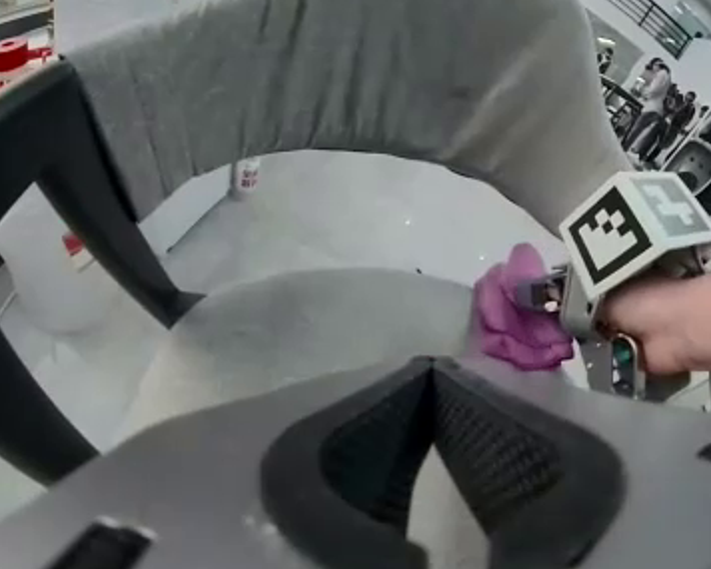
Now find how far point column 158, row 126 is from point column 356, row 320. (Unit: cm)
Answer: 21.8 centimetres.
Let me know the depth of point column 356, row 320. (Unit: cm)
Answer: 29.2 centimetres.
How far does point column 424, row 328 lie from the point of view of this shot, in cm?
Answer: 30.5 centimetres.
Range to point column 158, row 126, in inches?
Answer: 6.0 inches.
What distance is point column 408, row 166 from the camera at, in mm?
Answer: 1351 millimetres.
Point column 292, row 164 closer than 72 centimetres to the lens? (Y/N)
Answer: N.
